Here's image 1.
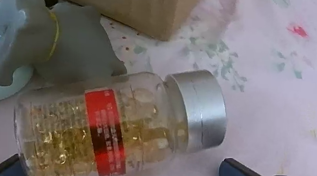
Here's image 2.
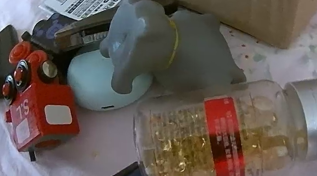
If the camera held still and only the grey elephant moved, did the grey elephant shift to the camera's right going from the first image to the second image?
Yes.

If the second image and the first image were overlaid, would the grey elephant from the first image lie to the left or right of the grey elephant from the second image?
Left.

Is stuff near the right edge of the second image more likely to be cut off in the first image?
No.

